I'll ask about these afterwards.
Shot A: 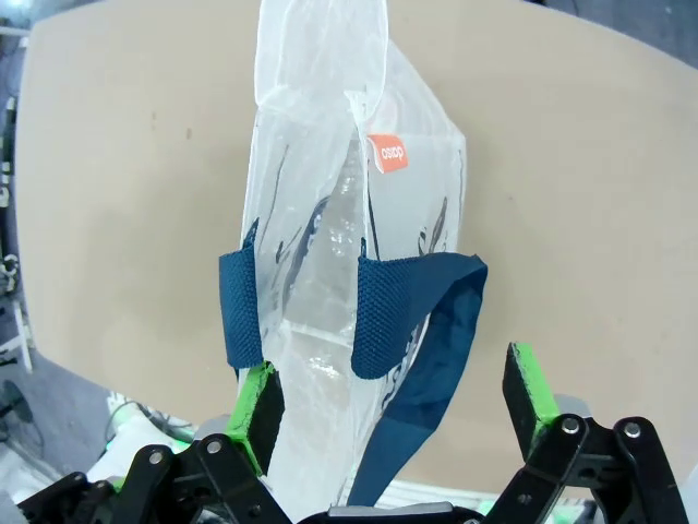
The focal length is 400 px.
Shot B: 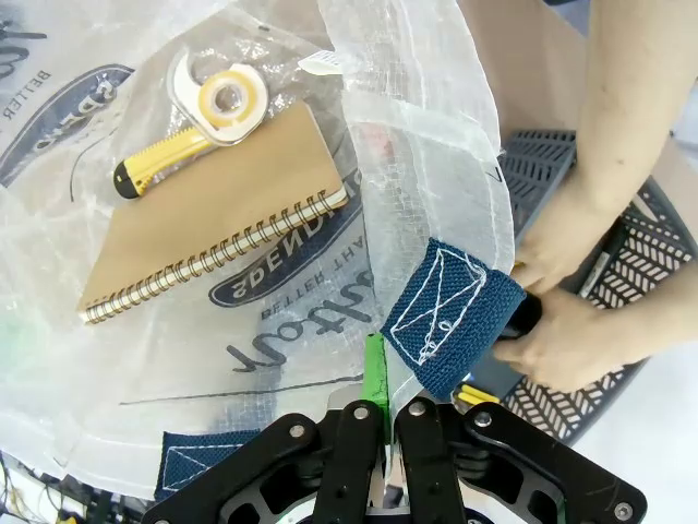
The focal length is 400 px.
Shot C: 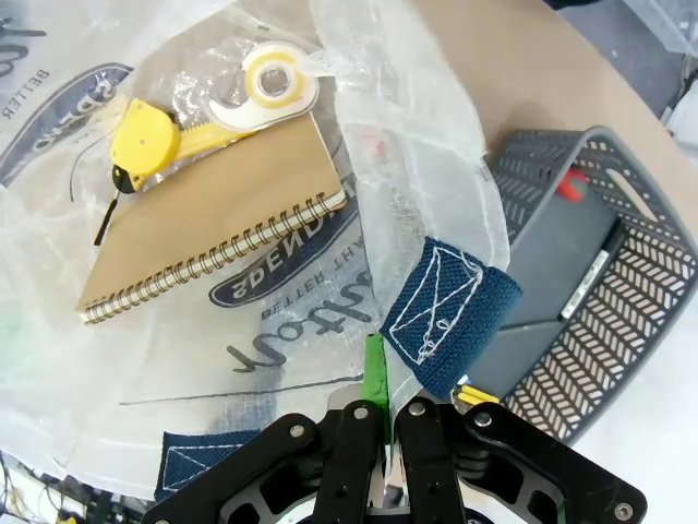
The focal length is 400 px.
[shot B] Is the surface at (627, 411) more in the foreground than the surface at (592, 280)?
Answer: Nope.
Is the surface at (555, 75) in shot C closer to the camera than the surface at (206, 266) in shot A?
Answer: Yep.
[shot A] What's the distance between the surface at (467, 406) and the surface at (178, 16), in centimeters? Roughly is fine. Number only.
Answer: 61
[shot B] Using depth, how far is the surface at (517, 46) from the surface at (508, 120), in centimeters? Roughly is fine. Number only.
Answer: 8
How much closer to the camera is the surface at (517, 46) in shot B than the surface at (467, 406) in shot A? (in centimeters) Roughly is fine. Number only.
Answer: 12
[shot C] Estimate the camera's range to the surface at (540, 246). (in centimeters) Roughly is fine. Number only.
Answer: 37
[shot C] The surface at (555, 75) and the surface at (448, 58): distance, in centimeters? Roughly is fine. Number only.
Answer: 11
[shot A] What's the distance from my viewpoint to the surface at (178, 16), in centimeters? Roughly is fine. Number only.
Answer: 41
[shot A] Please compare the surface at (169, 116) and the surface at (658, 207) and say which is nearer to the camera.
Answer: surface at (658, 207)
